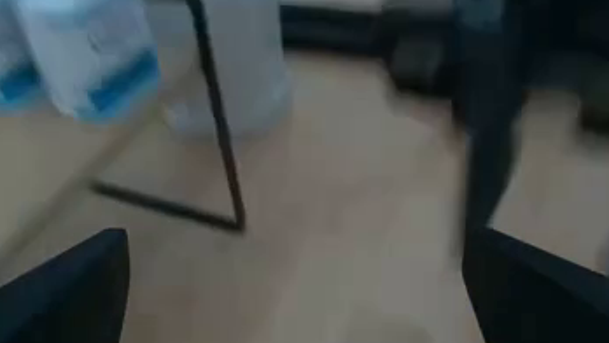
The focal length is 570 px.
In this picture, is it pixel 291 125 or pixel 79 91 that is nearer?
pixel 79 91

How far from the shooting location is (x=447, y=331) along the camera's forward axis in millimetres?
336

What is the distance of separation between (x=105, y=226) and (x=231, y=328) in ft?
0.458

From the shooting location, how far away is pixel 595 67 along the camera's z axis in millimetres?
217

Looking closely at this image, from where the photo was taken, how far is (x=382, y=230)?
39.9 centimetres

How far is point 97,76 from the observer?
24.5cm

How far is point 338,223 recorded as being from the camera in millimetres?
406

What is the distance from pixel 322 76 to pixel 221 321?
0.288 meters

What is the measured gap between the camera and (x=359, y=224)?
1.323ft

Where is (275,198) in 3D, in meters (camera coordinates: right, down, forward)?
(-0.023, 0.020, 0.429)

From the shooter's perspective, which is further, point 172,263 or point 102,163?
point 172,263

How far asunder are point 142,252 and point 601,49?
30.4 cm

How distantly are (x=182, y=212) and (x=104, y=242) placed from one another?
13.11 inches

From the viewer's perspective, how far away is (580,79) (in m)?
0.221

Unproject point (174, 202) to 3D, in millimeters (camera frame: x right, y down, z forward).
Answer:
(-102, 24, 433)

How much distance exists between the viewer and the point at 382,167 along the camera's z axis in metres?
0.450

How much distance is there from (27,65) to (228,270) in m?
0.184

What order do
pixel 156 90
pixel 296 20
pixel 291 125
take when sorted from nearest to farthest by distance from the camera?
pixel 156 90, pixel 291 125, pixel 296 20

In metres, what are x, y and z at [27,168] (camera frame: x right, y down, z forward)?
(-0.122, -0.001, 0.238)

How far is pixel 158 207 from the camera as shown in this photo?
0.429m

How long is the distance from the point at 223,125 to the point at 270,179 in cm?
11.4

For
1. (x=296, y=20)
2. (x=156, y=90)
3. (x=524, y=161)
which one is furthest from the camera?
(x=296, y=20)

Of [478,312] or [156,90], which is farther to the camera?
[156,90]
